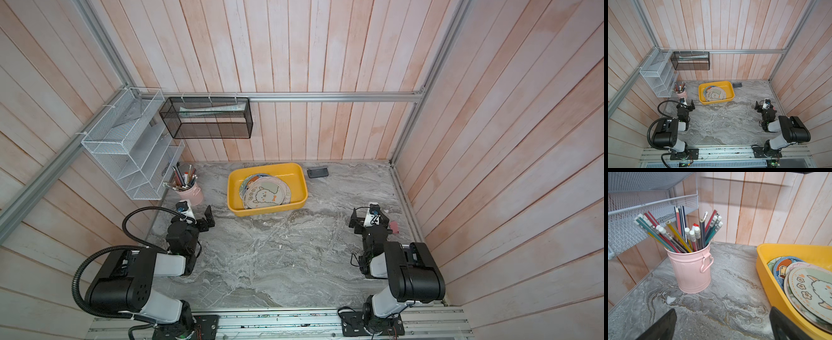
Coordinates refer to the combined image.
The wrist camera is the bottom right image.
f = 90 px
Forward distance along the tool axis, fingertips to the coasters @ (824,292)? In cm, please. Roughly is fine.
Approximately 10cm.

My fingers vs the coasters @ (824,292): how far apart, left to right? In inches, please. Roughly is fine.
Right by 9in.

